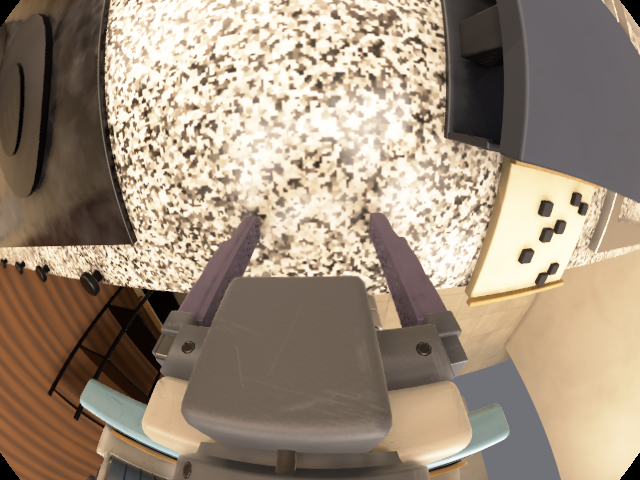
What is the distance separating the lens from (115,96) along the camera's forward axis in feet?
0.378

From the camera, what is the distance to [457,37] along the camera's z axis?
9.8 cm

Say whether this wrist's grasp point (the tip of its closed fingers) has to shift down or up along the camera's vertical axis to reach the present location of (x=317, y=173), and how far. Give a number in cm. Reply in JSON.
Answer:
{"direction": "up", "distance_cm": 3.5}

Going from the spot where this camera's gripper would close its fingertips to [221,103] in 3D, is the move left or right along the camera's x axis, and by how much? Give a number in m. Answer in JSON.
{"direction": "left", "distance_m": 0.064}

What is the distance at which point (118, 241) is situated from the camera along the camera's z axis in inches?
6.97

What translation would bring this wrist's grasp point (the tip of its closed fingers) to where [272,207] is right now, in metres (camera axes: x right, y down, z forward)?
(-0.031, -0.013, 0.003)

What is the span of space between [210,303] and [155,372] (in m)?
1.844

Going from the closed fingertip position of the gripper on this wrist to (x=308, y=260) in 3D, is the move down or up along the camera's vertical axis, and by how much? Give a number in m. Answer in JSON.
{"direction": "down", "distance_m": 0.029}

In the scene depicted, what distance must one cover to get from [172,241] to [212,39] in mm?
174

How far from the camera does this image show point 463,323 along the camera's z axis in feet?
5.427

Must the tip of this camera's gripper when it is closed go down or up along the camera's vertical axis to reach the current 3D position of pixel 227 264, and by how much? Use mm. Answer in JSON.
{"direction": "down", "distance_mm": 24}

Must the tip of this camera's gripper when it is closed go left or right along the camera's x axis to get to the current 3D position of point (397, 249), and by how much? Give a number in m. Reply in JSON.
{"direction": "right", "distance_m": 0.045}

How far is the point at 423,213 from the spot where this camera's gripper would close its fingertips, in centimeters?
8.8

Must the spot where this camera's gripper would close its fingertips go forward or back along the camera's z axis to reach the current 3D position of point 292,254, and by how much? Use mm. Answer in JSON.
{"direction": "forward", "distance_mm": 24}

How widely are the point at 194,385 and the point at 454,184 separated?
0.195 meters

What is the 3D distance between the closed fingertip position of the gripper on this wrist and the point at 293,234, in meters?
0.023

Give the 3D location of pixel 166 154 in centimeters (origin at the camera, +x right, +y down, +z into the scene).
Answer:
(-12.2, -6.8, 14.7)

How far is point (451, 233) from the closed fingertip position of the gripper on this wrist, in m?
0.121

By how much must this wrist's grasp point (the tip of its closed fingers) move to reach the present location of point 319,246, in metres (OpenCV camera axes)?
(0.004, 0.017, 0.020)

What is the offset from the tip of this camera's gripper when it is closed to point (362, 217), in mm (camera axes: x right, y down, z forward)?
(37, -6, 7)
